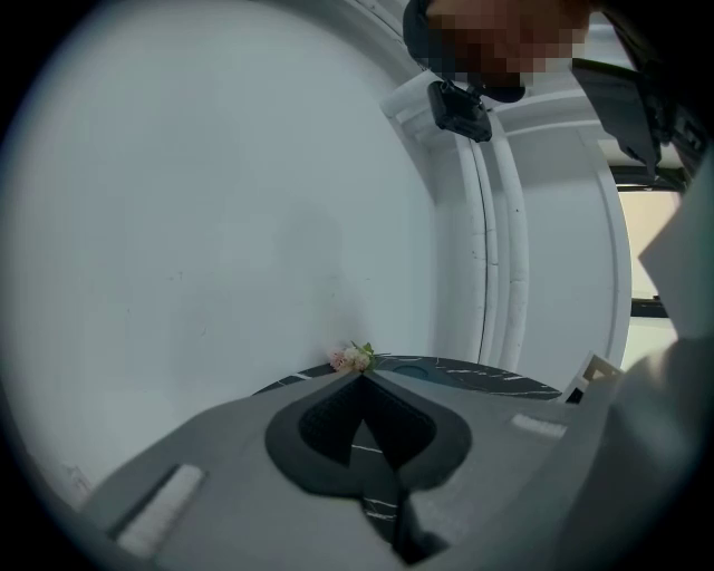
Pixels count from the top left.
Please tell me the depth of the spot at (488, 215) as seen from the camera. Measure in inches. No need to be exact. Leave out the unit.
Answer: 24
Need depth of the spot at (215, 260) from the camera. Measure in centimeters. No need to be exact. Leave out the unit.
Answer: 30
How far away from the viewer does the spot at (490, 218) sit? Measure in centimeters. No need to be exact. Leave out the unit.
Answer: 60
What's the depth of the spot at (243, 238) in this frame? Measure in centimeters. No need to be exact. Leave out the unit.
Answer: 34
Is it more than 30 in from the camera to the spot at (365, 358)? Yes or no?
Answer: No
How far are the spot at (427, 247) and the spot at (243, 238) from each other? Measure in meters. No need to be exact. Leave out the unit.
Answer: 0.89
